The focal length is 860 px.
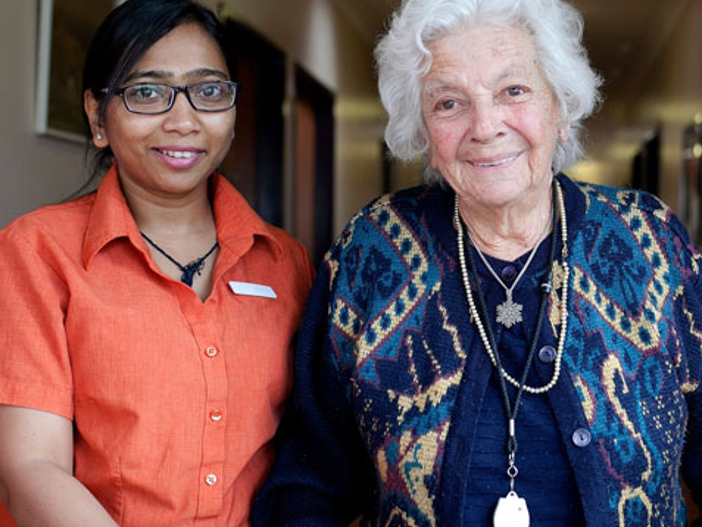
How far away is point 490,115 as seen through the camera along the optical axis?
1.41m

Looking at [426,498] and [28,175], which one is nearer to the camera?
[426,498]

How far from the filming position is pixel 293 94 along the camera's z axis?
221 inches

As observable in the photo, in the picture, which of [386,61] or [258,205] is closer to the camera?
[386,61]

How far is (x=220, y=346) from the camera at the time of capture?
140 centimetres

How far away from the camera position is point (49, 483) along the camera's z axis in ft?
4.05

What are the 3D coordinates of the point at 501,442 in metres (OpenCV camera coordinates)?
(0.24, 0.28, 1.33)

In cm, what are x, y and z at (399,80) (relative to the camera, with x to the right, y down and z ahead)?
(9, -32, 152)

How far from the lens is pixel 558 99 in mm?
1497

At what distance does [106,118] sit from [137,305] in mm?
336

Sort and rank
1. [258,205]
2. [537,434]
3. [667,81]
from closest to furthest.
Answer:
[537,434], [258,205], [667,81]

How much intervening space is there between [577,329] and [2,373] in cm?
88

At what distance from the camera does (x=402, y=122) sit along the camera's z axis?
1583mm

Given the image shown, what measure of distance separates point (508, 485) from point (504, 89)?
0.64m

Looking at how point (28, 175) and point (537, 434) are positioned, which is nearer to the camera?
point (537, 434)

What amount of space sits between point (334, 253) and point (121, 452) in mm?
496

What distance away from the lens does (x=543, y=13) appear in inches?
56.2

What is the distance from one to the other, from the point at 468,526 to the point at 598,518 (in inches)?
7.7

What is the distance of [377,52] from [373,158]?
7.44 metres

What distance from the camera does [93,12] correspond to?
9.43 feet

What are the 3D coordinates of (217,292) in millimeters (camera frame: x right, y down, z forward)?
(-224, 48, 1446)

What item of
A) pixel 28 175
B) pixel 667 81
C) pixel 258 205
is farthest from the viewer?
pixel 667 81

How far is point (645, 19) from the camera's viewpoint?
23.7ft
